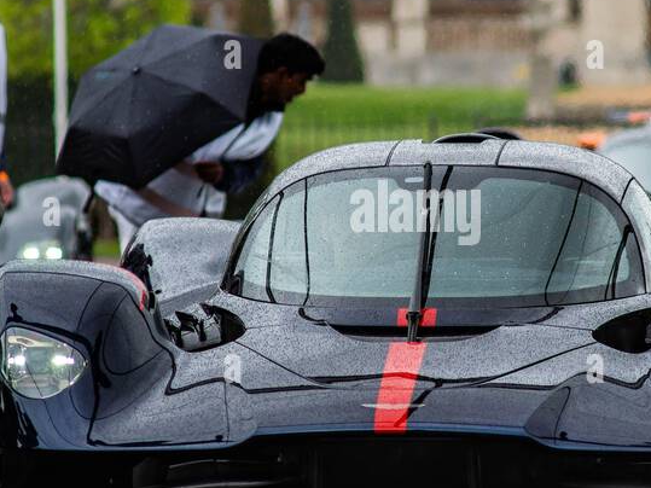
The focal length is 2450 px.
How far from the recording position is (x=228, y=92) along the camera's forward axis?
34.3ft

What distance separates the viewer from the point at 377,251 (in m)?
7.25

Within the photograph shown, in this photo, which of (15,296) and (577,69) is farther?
(577,69)

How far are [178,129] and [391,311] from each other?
3.58m

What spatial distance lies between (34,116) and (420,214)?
17.8 metres

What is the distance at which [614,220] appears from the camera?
24.3 ft

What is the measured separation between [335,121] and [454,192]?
29226mm

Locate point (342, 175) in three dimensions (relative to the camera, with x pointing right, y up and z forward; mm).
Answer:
(52, 211, 7568)

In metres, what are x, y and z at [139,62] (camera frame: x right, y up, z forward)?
(-0.80, 0.79, 10.64)

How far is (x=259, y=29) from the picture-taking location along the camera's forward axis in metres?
57.1

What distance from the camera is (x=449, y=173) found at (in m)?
7.44

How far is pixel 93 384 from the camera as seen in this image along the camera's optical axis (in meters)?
6.56

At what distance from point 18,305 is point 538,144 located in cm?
193

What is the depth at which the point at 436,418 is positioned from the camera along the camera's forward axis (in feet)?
20.1

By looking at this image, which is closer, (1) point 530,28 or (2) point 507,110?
(2) point 507,110

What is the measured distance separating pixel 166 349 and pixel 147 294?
35 cm

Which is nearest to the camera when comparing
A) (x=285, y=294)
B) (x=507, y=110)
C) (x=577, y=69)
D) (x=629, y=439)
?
(x=629, y=439)

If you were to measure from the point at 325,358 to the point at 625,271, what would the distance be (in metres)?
1.14

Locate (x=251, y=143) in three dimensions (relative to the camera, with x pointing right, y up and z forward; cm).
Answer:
(-32, 44, 1059)

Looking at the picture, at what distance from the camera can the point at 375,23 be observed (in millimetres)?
68313

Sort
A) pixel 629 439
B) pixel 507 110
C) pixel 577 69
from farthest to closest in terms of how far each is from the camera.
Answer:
pixel 577 69
pixel 507 110
pixel 629 439

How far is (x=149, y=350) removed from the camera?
22.2 ft
